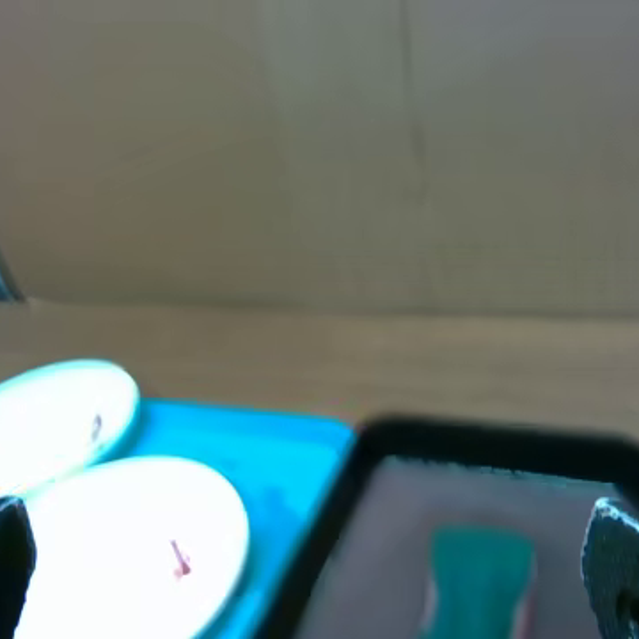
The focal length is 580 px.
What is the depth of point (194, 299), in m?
0.810
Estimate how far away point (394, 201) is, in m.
0.613
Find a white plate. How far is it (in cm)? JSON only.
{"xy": [36, 428], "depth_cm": 54.0}
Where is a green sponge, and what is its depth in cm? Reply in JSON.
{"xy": [481, 556], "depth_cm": 30.2}
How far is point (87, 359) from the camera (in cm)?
69.1
